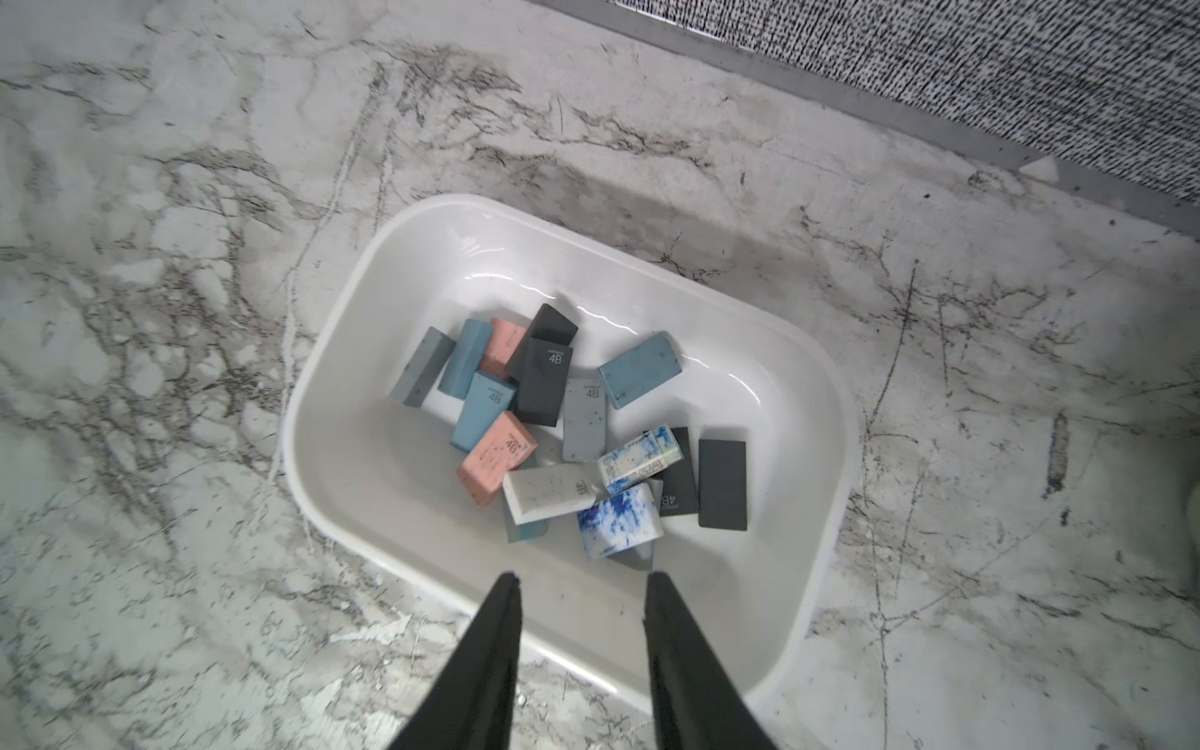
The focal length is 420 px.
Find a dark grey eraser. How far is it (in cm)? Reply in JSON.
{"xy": [722, 454], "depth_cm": 23.6}
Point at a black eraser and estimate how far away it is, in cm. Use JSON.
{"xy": [547, 357], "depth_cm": 23.8}
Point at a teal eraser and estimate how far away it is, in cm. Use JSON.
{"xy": [477, 332], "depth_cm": 24.6}
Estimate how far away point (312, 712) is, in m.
0.24
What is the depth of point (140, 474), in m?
0.27
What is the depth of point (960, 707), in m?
0.22
